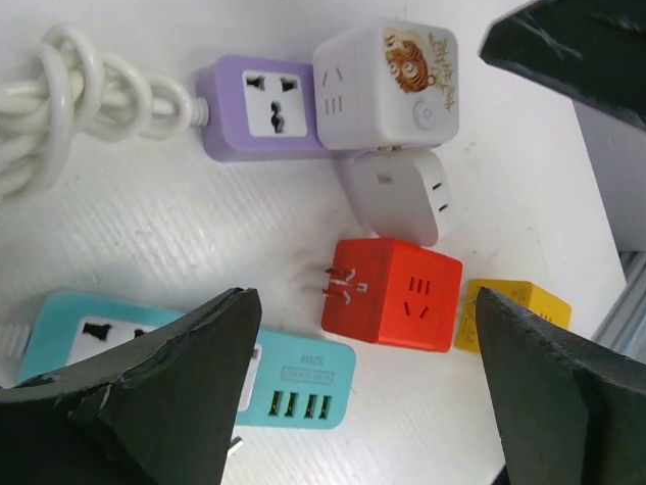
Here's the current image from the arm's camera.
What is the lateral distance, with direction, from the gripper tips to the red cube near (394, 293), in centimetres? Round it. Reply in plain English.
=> The lateral shift required before the jaws line up with the red cube near (394, 293) is 2 centimetres right.
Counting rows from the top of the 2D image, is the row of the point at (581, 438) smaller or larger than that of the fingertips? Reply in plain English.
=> The row number is larger for the point at (581, 438).
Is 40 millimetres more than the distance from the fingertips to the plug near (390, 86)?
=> no
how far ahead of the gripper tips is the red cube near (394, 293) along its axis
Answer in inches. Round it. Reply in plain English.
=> Moving straight along its axis, the tool tip reaches the level of the red cube near (394, 293) after 2 inches.
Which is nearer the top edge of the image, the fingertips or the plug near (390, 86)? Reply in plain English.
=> The plug near (390, 86) is nearer the top of the image than the fingertips.
